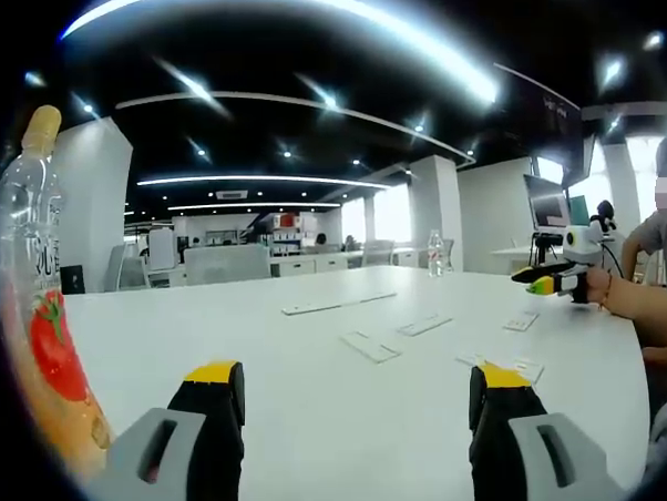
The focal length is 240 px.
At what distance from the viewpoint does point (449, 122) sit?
2916mm

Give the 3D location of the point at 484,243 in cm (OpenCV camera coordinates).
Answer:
(308.0, -16.4, 408.1)

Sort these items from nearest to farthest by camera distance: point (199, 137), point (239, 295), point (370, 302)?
point (370, 302) < point (239, 295) < point (199, 137)

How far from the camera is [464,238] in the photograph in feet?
14.86

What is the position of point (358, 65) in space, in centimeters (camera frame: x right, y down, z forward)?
(22.3, -202.2, 196.9)

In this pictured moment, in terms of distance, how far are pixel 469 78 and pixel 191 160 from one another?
4.58 m

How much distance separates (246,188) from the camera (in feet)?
18.50

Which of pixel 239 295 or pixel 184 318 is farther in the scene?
pixel 239 295

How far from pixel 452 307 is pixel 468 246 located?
479.5 cm

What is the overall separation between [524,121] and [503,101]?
631mm

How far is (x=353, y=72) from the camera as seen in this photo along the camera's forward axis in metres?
2.08

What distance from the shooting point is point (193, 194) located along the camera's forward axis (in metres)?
5.12

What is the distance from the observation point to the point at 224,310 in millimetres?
508

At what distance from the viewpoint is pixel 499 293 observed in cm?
47.7

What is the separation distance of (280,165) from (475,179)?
13.747ft

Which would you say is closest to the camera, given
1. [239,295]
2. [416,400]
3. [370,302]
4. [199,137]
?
[416,400]

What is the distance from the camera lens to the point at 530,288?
25.9 centimetres

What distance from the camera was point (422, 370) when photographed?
0.717 feet

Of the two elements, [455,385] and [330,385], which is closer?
[455,385]

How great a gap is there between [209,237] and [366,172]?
4349 mm

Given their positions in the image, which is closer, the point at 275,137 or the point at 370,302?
the point at 370,302

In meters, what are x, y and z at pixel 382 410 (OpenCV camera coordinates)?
(0.039, 0.136, 0.162)

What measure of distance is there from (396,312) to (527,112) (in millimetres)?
3692
